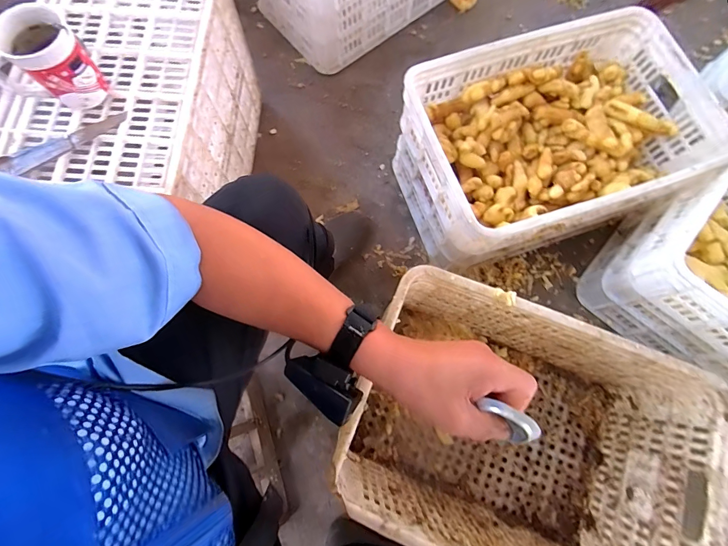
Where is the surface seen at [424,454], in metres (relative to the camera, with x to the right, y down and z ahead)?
(0.123, 0.372, 0.761)

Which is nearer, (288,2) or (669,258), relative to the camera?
(669,258)

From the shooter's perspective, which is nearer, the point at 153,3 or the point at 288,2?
the point at 153,3

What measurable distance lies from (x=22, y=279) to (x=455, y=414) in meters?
0.295

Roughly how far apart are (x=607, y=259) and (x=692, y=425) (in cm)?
35.9

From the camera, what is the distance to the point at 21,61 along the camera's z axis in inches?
17.62

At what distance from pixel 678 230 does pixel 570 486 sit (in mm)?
529

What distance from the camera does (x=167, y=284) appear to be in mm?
265

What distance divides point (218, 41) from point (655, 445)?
1.047 metres

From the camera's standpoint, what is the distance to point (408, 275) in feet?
1.822

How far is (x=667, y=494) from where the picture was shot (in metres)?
0.584

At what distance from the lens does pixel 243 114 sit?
32.51 inches

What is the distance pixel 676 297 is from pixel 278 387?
763 millimetres

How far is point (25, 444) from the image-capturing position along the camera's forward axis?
0.179 metres

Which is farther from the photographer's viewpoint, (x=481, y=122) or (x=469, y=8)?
(x=469, y=8)

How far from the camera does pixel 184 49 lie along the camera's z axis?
0.591m

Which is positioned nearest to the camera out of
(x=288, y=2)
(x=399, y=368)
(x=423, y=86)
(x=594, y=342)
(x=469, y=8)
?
(x=399, y=368)

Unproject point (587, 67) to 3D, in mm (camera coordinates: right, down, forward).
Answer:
(481, -442, 778)

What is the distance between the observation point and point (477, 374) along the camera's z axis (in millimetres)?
296

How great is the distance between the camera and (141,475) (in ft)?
0.802

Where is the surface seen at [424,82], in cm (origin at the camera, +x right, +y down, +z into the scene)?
(11.5, -36.5, 68.6)

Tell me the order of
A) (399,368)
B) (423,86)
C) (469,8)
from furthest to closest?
1. (469,8)
2. (423,86)
3. (399,368)

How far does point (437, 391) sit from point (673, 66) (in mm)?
813
